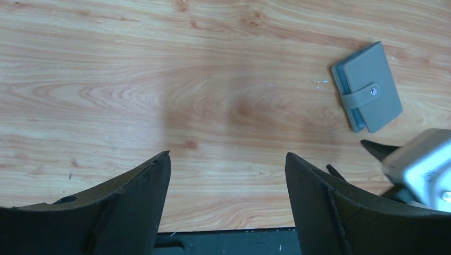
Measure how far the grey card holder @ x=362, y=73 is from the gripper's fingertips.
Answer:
24.7 centimeters
